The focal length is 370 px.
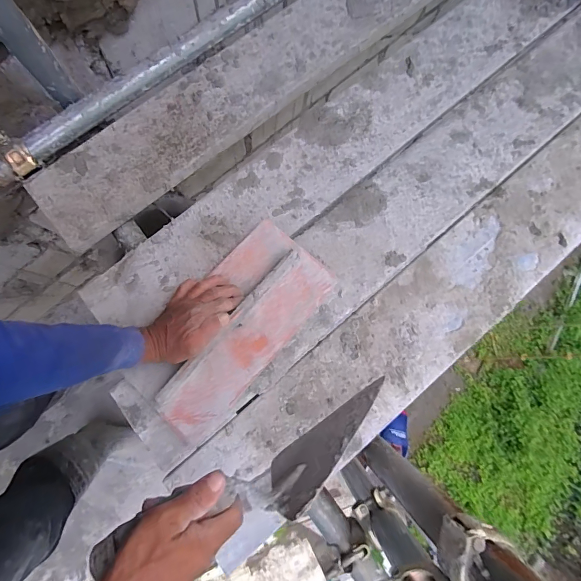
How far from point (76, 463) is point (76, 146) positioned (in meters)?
0.659

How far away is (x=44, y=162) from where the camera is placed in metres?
0.567

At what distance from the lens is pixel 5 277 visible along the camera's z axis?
1095 millimetres

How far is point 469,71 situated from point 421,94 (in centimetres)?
10.6

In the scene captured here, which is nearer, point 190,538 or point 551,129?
point 190,538

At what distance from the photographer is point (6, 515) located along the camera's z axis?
587 mm

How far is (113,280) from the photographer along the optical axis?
1.881 feet

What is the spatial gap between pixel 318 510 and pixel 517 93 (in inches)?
30.55

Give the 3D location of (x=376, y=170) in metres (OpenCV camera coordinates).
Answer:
(0.146, -0.210, 0.638)

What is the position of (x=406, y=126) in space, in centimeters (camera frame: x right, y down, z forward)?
(20.3, -29.4, 65.6)

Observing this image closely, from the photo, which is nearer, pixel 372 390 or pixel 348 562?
pixel 372 390

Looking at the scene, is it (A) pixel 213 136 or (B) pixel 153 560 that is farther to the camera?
(A) pixel 213 136

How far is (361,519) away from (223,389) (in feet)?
0.936

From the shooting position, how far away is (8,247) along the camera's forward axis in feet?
3.323

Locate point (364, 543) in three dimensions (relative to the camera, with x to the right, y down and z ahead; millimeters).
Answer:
(102, 364, 590)

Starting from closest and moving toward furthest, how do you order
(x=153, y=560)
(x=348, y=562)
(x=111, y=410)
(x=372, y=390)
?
(x=153, y=560)
(x=372, y=390)
(x=348, y=562)
(x=111, y=410)

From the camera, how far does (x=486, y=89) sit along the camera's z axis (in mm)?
672

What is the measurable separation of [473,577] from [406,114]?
63.9 cm

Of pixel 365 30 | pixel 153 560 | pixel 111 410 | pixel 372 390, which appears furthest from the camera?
pixel 111 410

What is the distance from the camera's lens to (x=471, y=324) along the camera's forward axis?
61.4cm

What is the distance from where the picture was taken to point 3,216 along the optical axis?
34.20 inches

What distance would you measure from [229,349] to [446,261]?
0.376 meters

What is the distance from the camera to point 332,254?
0.604 meters
